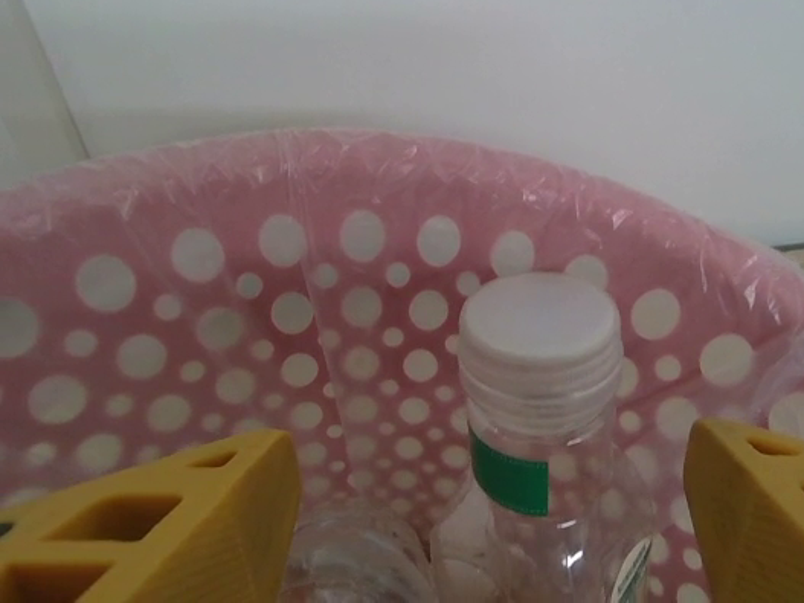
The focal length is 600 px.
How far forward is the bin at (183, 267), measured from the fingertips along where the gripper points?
2.3 inches
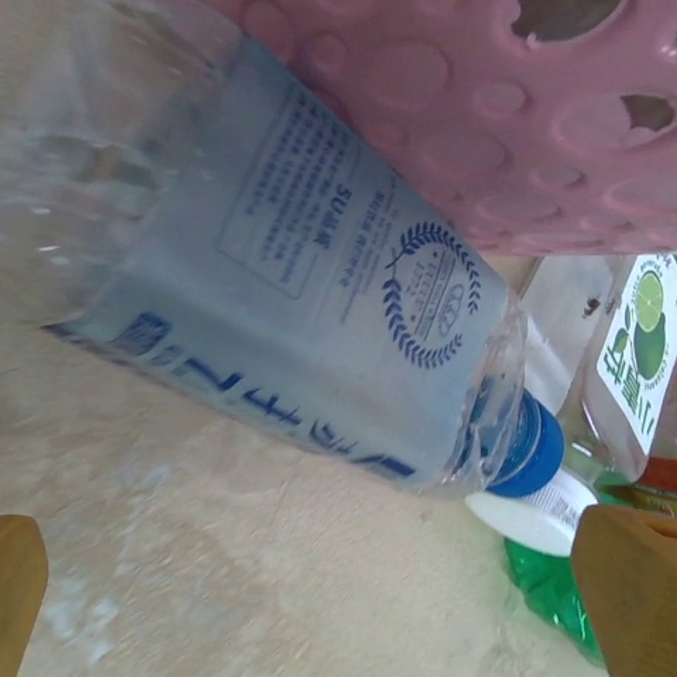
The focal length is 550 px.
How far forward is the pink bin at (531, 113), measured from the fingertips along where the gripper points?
0.8 inches
